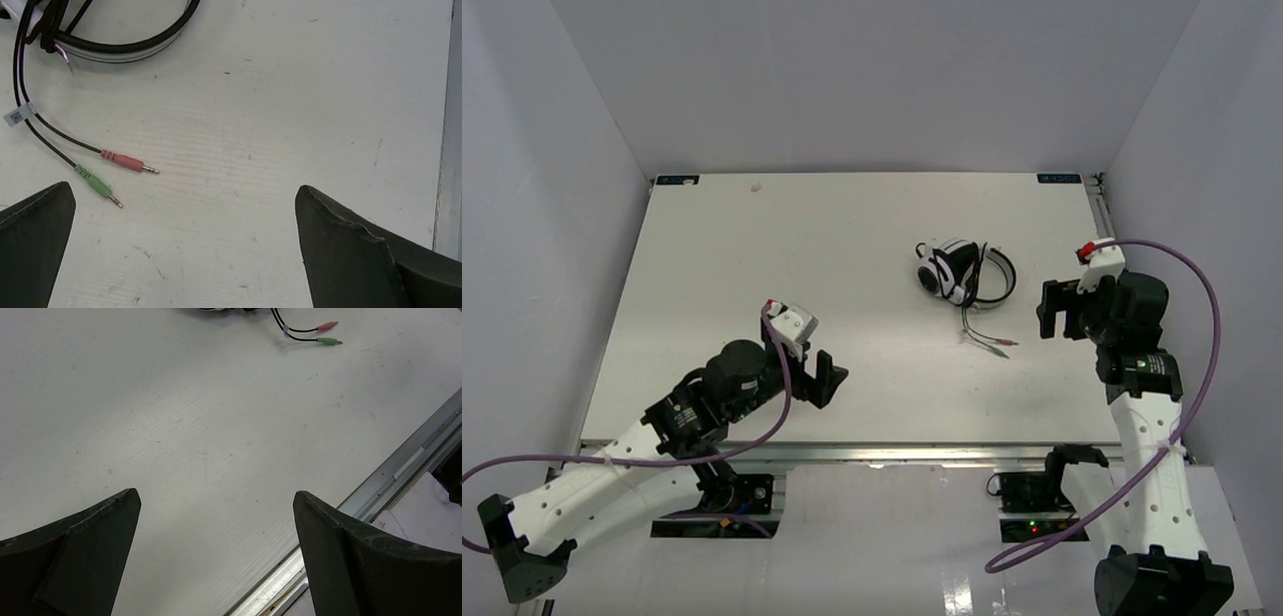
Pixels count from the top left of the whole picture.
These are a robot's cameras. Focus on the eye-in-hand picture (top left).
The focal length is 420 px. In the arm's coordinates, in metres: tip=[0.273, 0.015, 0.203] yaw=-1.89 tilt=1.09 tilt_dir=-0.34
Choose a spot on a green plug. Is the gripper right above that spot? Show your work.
Green plug: at (94, 182)
Spot straight below the gripper: (183, 218)
Offset right in the image ≈ -0.070 m
Offset up in the image ≈ 0.026 m
Image right, in the arm's axes = (cos(yaw), sin(yaw)) = (cos(-1.89), sin(-1.89)) = (-0.314, -0.949)
Image up, in the arm's axes = (-sin(yaw), cos(yaw)) = (0.949, -0.314)
Move = offset right × image right + offset up × image up = -0.070 × (-0.314, -0.949) + 0.026 × (0.949, -0.314) = (0.047, 0.058) m
Goal = tip + move = (0.273, 0.015) + (0.047, 0.058) = (0.320, 0.073) m
Length of the move = √(0.047² + 0.058²) = 0.075 m
Lined up (within 0.02 m)? 0.075 ≥ 0.02, so no
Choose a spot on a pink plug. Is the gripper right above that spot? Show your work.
Pink plug: at (124, 163)
Spot straight below the gripper: (183, 218)
Offset right in the image ≈ -0.047 m
Offset up in the image ≈ 0.042 m
Image right, in the arm's axes = (cos(yaw), sin(yaw)) = (cos(-1.89), sin(-1.89)) = (-0.314, -0.949)
Image up, in the arm's axes = (-sin(yaw), cos(yaw)) = (0.949, -0.314)
Move = offset right × image right + offset up × image up = -0.047 × (-0.314, -0.949) + 0.042 × (0.949, -0.314) = (0.055, 0.031) m
Goal = tip + move = (0.273, 0.015) + (0.055, 0.031) = (0.328, 0.046) m
Length of the move = √(0.055² + 0.031²) = 0.063 m
Lined up (within 0.02 m)? 0.063 ≥ 0.02, so no
